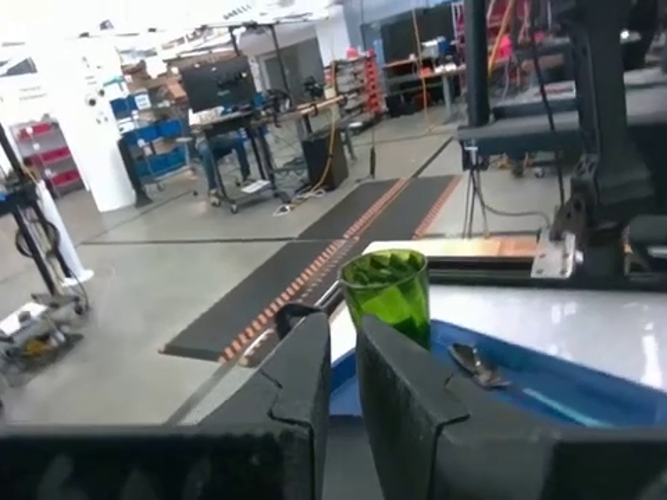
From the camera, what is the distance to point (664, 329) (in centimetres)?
54.8

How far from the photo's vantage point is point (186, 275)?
134.88 inches

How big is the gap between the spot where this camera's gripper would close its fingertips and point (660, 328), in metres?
0.59

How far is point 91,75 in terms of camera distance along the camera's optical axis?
207.09 inches

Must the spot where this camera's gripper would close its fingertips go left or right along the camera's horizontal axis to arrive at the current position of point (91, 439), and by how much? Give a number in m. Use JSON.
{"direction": "left", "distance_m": 0.021}

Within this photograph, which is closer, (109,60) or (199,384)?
(199,384)

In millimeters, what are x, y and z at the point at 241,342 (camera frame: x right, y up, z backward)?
(-498, -495, -2378)

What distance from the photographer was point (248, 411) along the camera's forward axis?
0.196ft

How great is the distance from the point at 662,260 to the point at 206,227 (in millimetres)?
4400

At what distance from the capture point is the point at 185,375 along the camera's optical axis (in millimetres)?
2196

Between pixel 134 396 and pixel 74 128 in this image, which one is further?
pixel 74 128

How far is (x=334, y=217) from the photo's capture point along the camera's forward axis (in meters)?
3.91

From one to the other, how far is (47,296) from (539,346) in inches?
141.64

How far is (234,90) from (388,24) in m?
2.22

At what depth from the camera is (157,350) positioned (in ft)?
8.17

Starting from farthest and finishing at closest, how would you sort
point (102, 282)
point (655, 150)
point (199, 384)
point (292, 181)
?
point (292, 181), point (102, 282), point (199, 384), point (655, 150)

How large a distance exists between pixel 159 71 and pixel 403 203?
12.481 ft

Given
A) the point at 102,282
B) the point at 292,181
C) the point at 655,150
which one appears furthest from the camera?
the point at 292,181

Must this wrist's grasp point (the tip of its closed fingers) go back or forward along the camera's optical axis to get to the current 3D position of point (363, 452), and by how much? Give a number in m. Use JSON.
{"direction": "forward", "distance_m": 0.330}

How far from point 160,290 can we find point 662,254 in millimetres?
3301

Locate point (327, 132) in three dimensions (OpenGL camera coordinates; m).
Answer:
(-0.078, 1.267, -4.882)

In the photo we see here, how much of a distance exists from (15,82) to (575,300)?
6215 mm

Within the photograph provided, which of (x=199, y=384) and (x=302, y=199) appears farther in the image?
(x=302, y=199)

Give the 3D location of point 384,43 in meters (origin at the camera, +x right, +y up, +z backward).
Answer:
(0.606, 2.515, -5.545)

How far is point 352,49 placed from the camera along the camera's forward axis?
5.55 meters

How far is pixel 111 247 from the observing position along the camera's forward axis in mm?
4552

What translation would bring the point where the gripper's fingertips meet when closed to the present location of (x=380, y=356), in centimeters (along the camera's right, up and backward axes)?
(0.7, 0.0, 2.3)
